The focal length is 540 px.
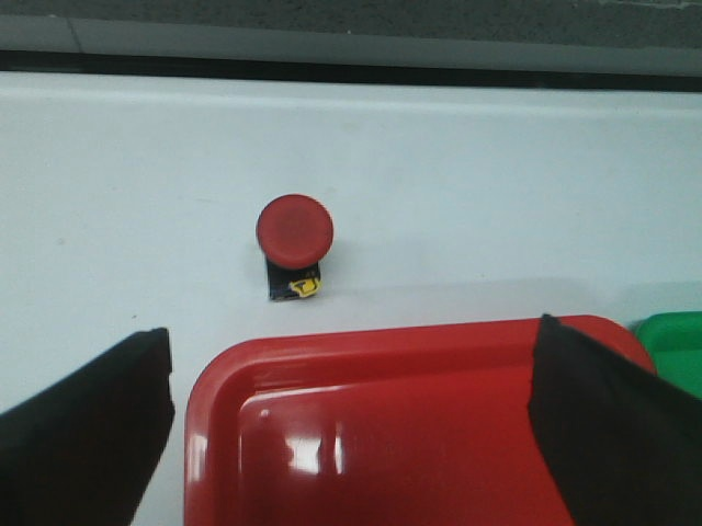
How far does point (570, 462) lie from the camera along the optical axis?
8.9cm

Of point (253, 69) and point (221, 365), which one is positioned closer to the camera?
point (221, 365)

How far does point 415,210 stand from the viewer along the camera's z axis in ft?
1.20

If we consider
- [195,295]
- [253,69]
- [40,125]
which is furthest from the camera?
[253,69]

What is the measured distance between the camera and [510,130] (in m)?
0.40

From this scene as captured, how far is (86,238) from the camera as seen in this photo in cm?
32.6

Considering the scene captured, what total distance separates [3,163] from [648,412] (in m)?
0.37

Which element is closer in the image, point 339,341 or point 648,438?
point 648,438

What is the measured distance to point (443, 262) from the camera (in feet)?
1.17

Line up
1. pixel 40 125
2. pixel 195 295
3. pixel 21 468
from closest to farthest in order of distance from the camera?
pixel 21 468 < pixel 195 295 < pixel 40 125

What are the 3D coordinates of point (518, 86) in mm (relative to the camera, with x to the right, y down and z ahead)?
(128, -118, 418)

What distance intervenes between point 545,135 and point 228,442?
30.3 cm

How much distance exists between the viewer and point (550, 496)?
1.029 ft

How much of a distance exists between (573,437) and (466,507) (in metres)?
0.25

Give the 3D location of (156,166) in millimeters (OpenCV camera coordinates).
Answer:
(-126, -47, 349)

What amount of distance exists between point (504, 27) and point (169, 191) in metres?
0.24

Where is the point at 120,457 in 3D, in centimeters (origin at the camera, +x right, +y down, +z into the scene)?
(-3.6, 3.4, 8.3)

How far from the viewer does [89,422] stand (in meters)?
0.07

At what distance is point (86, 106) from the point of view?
1.165 feet

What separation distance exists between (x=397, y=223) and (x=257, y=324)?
11.4 centimetres

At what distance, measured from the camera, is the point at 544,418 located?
0.10 metres

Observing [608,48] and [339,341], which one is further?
[608,48]

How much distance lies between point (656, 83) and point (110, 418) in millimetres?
478
